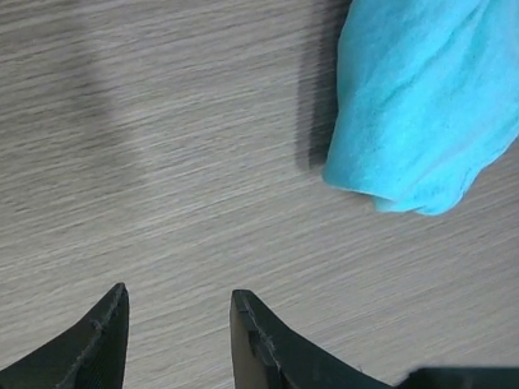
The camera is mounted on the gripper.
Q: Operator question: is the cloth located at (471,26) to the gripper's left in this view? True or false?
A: False
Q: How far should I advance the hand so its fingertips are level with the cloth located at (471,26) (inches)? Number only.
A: 4.1
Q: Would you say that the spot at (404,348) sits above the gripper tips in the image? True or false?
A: False
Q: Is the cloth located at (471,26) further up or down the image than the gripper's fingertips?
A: Up
